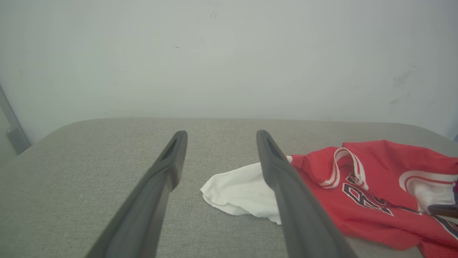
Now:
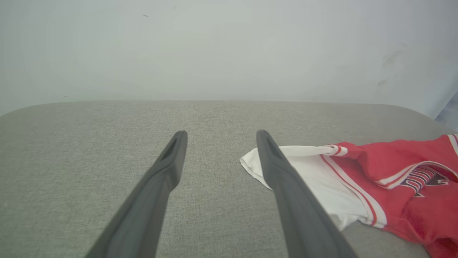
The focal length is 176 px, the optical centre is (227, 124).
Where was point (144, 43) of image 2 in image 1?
[175, 69]
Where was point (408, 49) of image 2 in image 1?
[419, 70]
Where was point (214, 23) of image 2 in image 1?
[235, 51]
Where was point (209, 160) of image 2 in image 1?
[233, 168]
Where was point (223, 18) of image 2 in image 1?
[243, 47]
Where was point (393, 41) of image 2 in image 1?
[403, 62]
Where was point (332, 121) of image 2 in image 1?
[341, 138]
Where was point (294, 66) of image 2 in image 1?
[307, 87]
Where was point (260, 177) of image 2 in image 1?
hidden
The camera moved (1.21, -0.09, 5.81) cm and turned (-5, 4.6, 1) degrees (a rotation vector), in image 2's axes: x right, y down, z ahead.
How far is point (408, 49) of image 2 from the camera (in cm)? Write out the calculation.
Same point in image 1: (419, 70)
Lens distortion: too large to triangulate
Depth by eye: about 61.1 cm
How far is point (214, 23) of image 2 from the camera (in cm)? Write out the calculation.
Same point in image 1: (235, 51)
Lens distortion: small
Corrected for the turn = (235, 51) rotated by (5, -4.6, -1) degrees = (219, 32)
Parallax in y = 32 - 23 = 9 px, too small to triangulate
Depth by eye: about 46.6 cm
